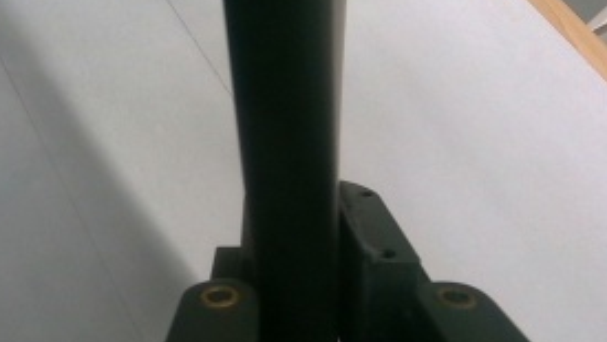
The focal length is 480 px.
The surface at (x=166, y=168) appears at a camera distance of 20.8 cm.
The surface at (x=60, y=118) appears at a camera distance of 20.0 cm.
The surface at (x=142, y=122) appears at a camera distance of 21.5 cm.
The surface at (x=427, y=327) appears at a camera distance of 6.8 cm.
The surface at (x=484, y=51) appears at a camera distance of 35.4 cm.
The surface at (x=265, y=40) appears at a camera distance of 5.9 cm.
